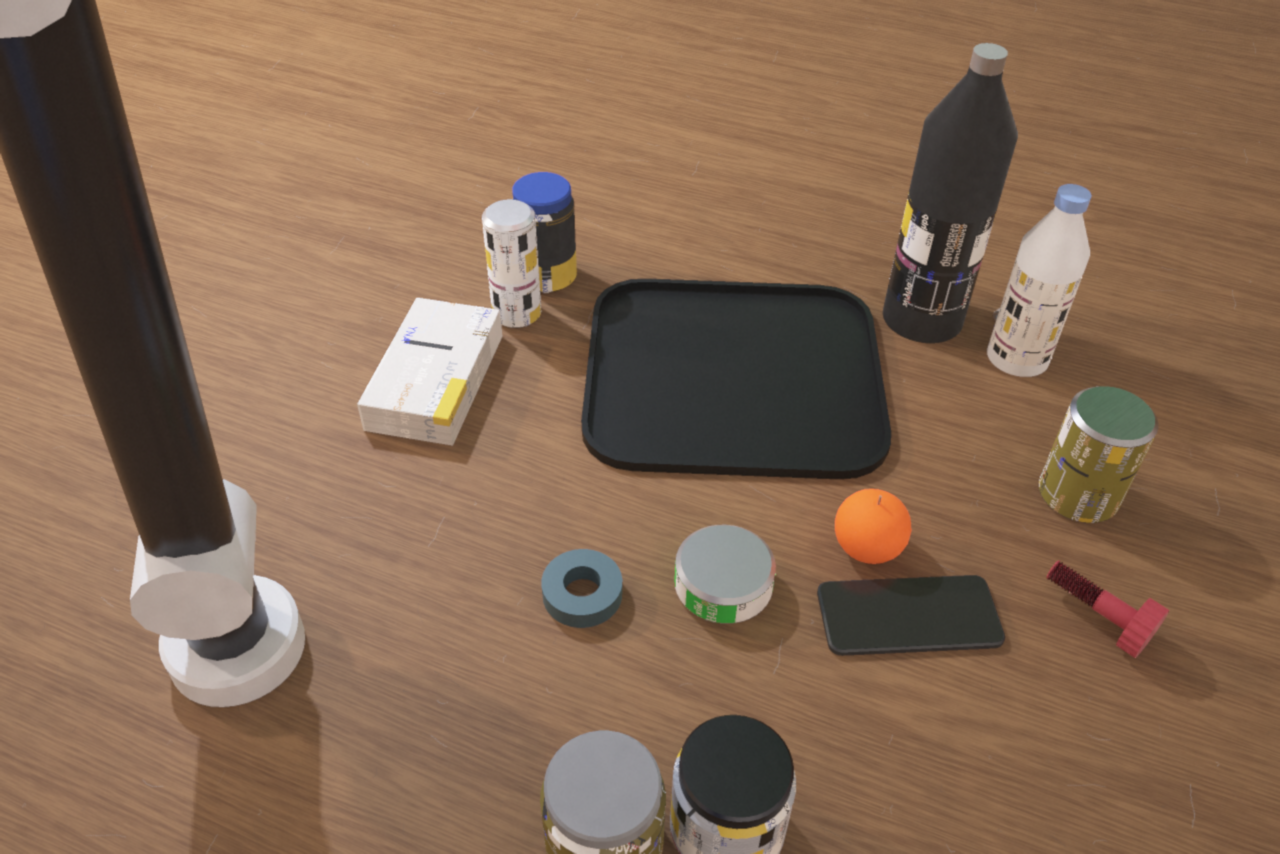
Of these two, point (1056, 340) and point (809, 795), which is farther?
point (1056, 340)

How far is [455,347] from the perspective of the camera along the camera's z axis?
1116mm

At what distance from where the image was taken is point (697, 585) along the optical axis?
3.011 ft

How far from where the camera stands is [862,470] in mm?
1045

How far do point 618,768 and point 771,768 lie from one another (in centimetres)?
10.2

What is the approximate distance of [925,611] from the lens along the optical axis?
0.94m

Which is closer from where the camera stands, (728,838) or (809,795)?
(728,838)

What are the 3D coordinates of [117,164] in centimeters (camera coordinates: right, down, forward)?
(-27.0, -13.5, 57.0)

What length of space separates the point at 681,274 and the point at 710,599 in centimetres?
47.3

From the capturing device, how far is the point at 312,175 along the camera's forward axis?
139.3 cm

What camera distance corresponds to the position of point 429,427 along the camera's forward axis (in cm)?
106.0

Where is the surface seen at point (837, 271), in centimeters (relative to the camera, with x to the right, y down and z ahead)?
(22.7, -17.9, 127.0)

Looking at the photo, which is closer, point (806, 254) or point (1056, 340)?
point (1056, 340)

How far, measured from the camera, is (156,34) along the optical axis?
1648 millimetres

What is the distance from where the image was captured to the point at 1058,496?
39.64 inches

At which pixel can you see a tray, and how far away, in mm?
[735, 380], 1137 mm

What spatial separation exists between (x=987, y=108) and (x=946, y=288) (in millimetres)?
194

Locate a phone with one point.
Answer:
(909, 615)

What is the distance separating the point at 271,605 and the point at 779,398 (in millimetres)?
523
